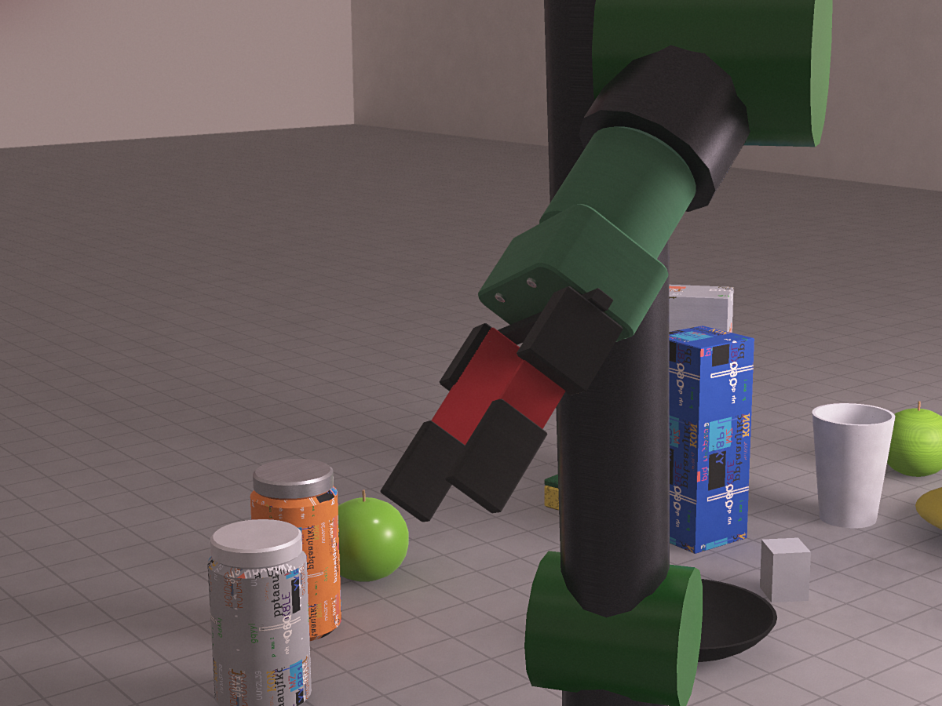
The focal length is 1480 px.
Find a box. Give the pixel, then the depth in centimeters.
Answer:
[709,437], 137.1 centimeters

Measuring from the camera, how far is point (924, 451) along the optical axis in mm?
1569

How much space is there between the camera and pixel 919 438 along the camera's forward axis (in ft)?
5.15

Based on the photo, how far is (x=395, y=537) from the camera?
1308 mm

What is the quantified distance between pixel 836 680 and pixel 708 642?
0.352 feet

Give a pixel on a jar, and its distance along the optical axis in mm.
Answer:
(259,614), 1056 mm

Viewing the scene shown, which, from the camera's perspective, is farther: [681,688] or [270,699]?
[270,699]

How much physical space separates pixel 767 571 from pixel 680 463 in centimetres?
14.6

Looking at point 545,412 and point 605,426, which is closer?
point 545,412

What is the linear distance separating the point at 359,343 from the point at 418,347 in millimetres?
95

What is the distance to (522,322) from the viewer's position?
2.140ft

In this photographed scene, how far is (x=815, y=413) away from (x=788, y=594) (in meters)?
0.24

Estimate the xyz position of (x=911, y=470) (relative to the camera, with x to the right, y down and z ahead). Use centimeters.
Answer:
(47.1, 12.5, 158.3)

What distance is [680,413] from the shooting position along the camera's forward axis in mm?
1377

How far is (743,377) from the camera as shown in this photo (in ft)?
4.54

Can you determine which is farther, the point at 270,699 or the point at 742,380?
the point at 742,380

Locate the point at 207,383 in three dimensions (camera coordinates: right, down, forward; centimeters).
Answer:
(-35.8, 4.2, 201.8)

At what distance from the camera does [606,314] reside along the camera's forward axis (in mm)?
590

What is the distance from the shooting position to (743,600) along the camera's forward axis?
1.23m
